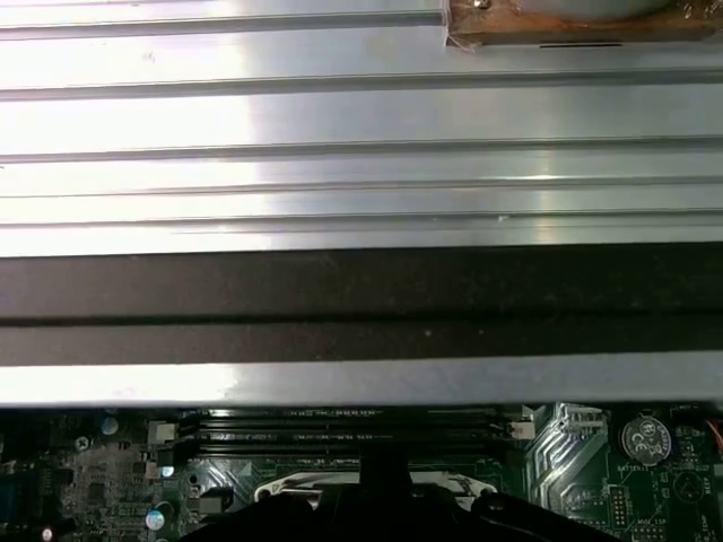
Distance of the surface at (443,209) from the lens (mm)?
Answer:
237 millimetres.
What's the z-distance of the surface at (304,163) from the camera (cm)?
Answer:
24.1 centimetres.
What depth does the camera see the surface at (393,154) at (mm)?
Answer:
241 millimetres.
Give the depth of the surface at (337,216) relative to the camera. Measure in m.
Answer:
0.239 metres.
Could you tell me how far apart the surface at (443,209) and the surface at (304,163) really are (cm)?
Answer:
7.9 centimetres.
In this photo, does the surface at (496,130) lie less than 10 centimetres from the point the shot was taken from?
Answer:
No.
